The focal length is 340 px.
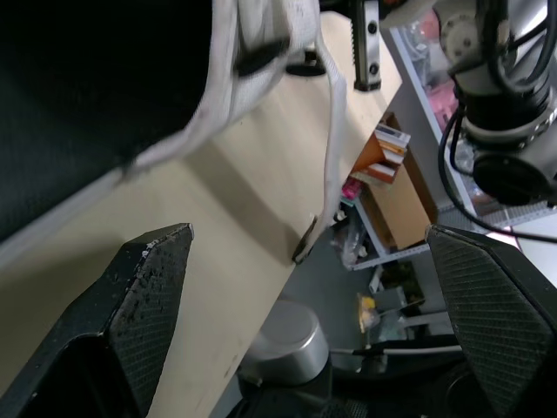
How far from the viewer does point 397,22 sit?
174 millimetres

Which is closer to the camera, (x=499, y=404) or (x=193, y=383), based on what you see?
(x=499, y=404)

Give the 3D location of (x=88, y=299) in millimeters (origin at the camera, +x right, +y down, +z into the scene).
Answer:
(-34, 16, 61)

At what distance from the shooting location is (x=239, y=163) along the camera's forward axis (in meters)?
0.156

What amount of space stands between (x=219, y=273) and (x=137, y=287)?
0.190 ft

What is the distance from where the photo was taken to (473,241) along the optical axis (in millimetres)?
78

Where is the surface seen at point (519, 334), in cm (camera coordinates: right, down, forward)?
(4.3, 2.3, 6.1)

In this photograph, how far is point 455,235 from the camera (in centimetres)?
8.5

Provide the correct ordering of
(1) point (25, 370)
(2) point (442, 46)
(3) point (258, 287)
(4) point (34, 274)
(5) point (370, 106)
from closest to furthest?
(1) point (25, 370), (4) point (34, 274), (3) point (258, 287), (2) point (442, 46), (5) point (370, 106)

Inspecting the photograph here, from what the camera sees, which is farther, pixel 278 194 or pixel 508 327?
pixel 278 194

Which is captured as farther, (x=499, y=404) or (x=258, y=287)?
(x=258, y=287)

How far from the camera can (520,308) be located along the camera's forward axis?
61mm

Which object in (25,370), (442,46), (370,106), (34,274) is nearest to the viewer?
(25,370)

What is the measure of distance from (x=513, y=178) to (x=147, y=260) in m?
0.301

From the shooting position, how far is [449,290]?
0.290ft

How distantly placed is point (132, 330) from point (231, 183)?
90 millimetres

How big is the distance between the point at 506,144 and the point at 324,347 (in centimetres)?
25.8

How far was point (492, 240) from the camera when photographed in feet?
0.253

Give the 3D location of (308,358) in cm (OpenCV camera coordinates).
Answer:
(2.9, 14.9, 34.2)

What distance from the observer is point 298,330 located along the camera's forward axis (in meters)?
0.353

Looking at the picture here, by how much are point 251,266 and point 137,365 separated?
75mm

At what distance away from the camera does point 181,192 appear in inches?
4.71

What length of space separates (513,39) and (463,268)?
211 mm
